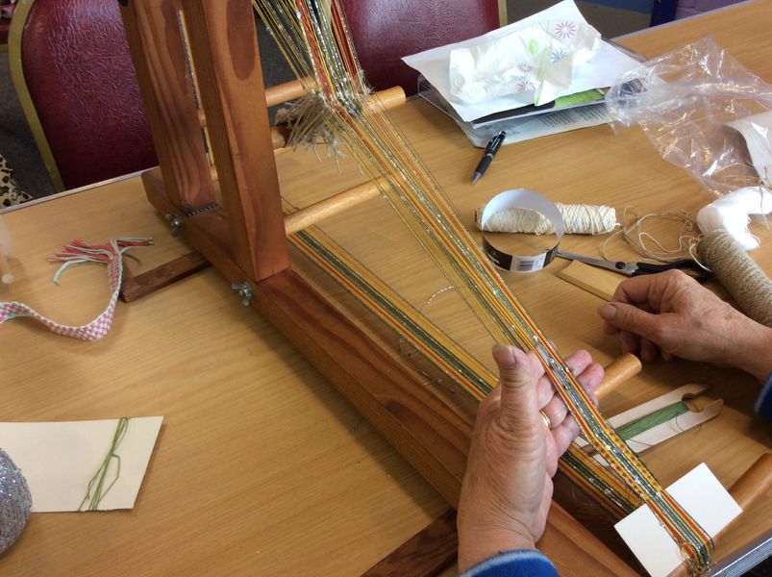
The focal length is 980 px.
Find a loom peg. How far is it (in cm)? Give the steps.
Pixel: (332, 206)
Edges: (285, 227), (386, 182)
Span in pixels = sqrt((386 - 285)**2 + (227 - 182)**2) = 111 px
True span ~ 11.9 cm
Depth = focal length * true span / span in pixels = 980 * 11.9 / 111 = 105.1 cm
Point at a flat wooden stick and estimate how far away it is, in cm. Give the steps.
Pixel: (161, 276)
Edges: (120, 294), (204, 258)
Span in pixels = sqrt((204 - 120)**2 + (294 - 258)**2) = 91 px
True span ~ 9.7 cm
Depth = focal length * true span / span in pixels = 980 * 9.7 / 91 = 104.5 cm
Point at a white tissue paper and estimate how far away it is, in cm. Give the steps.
Pixel: (523, 62)
Edges: (450, 84), (600, 41)
Span in pixels = sqrt((600 - 450)**2 + (84 - 41)**2) = 156 px
True span ~ 20.2 cm
Depth = focal length * true span / span in pixels = 980 * 20.2 / 156 = 126.9 cm
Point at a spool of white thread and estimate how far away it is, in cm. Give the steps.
Pixel: (543, 224)
Edges: (475, 221), (615, 219)
Span in pixels = sqrt((615 - 475)**2 + (221 - 219)**2) = 140 px
True span ~ 15.7 cm
Depth = focal length * true span / span in pixels = 980 * 15.7 / 140 = 109.9 cm
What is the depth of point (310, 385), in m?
0.95
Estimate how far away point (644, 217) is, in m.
1.12
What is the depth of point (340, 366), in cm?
91.9
